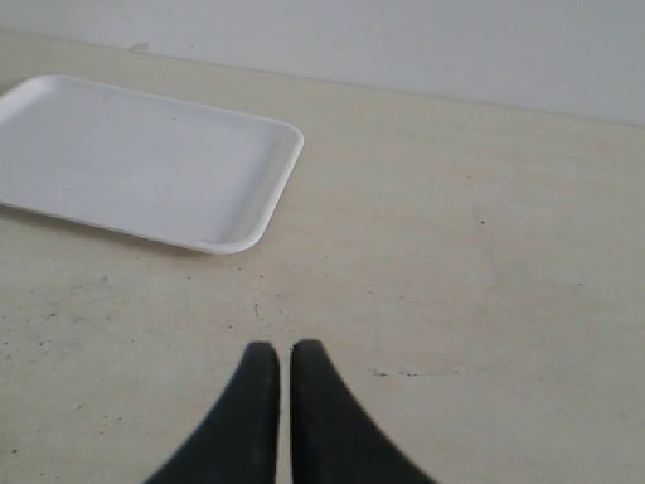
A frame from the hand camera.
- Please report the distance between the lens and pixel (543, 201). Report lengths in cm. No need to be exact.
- Looks like 53 cm.
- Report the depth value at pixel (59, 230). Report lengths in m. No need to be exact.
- Looks like 0.41 m.
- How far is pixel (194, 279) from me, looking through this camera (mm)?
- That's 393 mm.
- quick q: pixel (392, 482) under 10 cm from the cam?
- Yes
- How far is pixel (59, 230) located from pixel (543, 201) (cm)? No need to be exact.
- They're about 38 cm apart.
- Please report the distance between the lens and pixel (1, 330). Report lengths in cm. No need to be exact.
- The depth is 34 cm.
